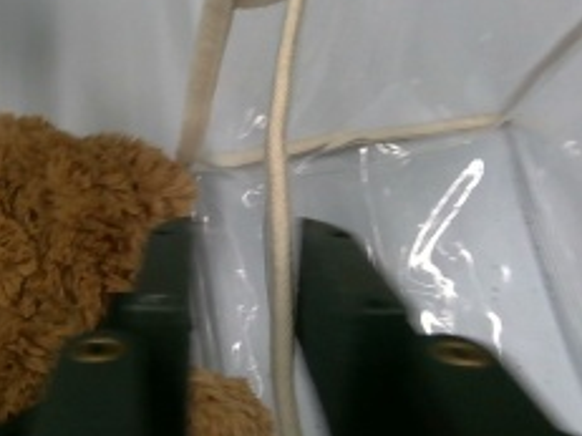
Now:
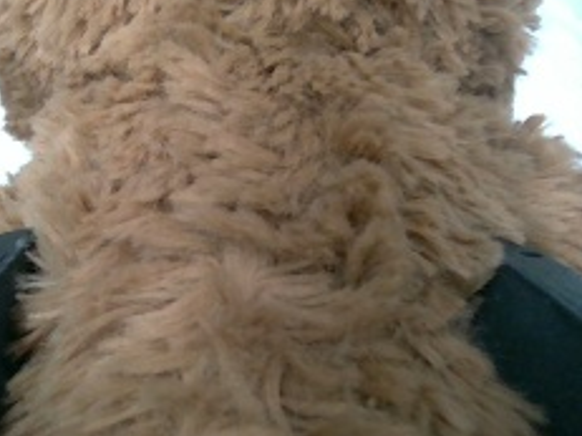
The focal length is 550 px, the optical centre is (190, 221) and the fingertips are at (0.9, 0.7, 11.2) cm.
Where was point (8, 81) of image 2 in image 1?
out of view
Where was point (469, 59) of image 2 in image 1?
[99, 310]
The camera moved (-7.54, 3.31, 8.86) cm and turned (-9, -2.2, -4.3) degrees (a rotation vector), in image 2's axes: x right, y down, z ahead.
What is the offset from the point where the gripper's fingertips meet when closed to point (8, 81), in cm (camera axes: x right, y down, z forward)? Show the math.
Same point in image 1: out of view, so can't triangulate
Estimated depth ≈ 11.4 cm
Right of the camera = (x - centre x) × depth / focal length = (8 - 190) × 11.4 / 550 = -3.8 cm
Down from the camera = (y - centre y) × depth / focal length = (81 - 221) × 11.4 / 550 = -2.9 cm
From the fingertips = (right, down, depth) - fingertips = (-3.8, -2.9, 11.4) - (0.9, 0.7, 11.2) = (-4.7, -3.6, 0.2) cm
Would the fingertips close on that exact spot? no
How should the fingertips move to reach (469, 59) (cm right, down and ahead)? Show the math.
Same point in image 1: (99, 310)
Lens distortion: small
Corrected for the turn = (99, 310) rotated by (9, 2.2, 4.3) degrees = (118, 217)
Shift in x = 118 - 469 = -351 px
Pixels from centre = 118 - 190 = -72 px
Depth = (focal length × move right - pixels from centre × move ahead) / shift = (550 × (-7.54) - (-72) × 8.86) / (-351) = (-4147 - (-637.92)) / (-351) = -3509.08 / (-351) = 10.0 cm
Right of the camera = (x - centre x) × depth / focal length = (469 - 190) × 10.0 / 550 = 5.1 cm
Down from the camera = (y - centre y) × depth / focal length = (59 - 221) × 10.0 / 550 = -2.9 cm
From the fingertips = (right, down, depth) - fingertips = (5.1, -2.9, 10.0) - (0.9, 0.7, 11.2) = (4.2, -3.6, -1.2) cm
Would the fingertips close on that exact spot? no
